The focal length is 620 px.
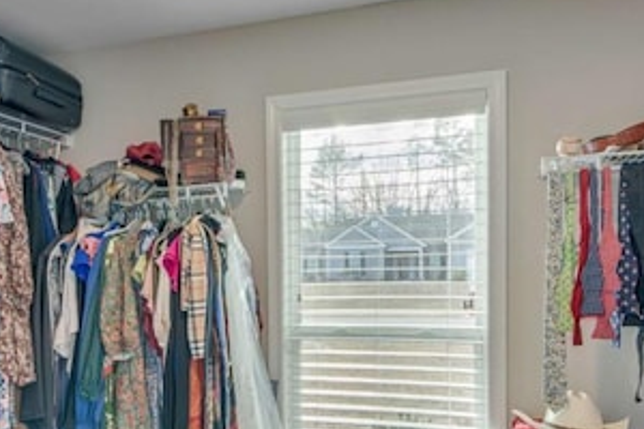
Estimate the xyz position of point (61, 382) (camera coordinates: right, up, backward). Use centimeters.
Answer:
(-97, -63, -215)

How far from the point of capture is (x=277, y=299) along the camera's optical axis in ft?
8.23

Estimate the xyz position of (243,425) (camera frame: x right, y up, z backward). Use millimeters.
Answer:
(-281, -744, -2088)

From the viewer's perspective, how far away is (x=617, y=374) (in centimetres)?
221

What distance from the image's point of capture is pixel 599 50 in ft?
7.68

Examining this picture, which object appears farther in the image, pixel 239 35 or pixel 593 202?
pixel 239 35

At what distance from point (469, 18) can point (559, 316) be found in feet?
3.73

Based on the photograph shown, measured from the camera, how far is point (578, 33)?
2.36 m

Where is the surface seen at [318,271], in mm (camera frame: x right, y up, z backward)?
(-27, -237, -2510)

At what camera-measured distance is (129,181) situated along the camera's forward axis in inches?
95.4

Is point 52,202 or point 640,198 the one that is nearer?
point 640,198

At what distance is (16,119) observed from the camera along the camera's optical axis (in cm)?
246

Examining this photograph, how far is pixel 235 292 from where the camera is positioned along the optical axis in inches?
85.0

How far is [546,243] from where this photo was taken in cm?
222

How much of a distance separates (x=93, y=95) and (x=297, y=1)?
1.04 m

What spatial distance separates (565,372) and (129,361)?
4.87 feet

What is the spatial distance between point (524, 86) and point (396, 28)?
1.72 feet

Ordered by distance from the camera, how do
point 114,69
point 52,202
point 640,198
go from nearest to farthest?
point 640,198 < point 52,202 < point 114,69

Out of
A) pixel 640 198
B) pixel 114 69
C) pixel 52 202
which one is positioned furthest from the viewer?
pixel 114 69

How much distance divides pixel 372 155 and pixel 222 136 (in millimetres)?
593

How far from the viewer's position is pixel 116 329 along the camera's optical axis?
6.91ft

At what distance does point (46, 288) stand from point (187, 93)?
105 cm

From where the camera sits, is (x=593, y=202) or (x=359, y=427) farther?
(x=359, y=427)
